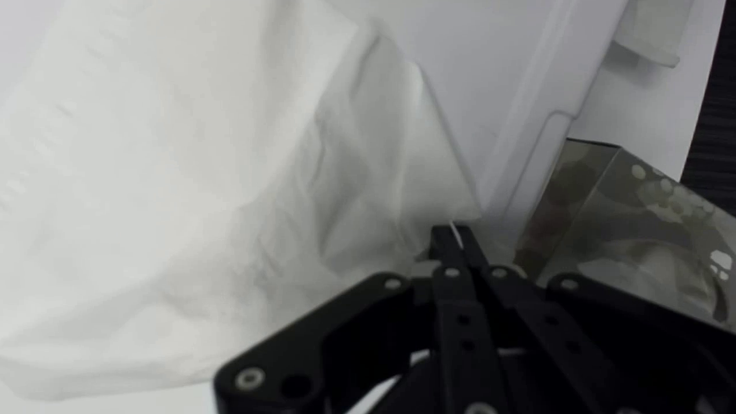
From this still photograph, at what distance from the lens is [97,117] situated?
166 millimetres

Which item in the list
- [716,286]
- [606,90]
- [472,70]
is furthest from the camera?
[606,90]

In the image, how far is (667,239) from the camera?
0.179 meters

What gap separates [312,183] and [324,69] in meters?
0.044

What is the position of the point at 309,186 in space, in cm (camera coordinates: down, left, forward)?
(-0.8, 2.3, 16.6)

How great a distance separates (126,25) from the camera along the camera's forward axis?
0.163 meters

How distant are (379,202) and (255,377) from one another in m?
0.097

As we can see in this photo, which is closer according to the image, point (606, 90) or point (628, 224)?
point (628, 224)

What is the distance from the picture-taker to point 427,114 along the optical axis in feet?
0.547

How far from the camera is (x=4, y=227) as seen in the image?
168 millimetres

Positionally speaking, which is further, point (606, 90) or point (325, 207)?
point (606, 90)

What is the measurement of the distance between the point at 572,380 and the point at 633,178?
12.4 cm

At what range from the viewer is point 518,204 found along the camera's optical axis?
172 millimetres

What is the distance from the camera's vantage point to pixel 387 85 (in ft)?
0.545

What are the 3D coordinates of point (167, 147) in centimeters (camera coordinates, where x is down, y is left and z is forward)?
(-2.3, 7.8, 16.6)

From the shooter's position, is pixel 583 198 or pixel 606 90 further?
pixel 606 90

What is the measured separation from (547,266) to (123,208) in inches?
6.90

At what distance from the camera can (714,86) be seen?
1114 mm

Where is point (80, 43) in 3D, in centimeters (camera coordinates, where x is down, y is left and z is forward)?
(-6.2, 11.0, 16.4)

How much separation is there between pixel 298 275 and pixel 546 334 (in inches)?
3.98

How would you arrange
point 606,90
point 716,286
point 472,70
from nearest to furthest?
point 472,70
point 716,286
point 606,90

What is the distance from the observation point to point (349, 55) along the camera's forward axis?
162 mm

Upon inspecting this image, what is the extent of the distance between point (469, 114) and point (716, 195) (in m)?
1.404
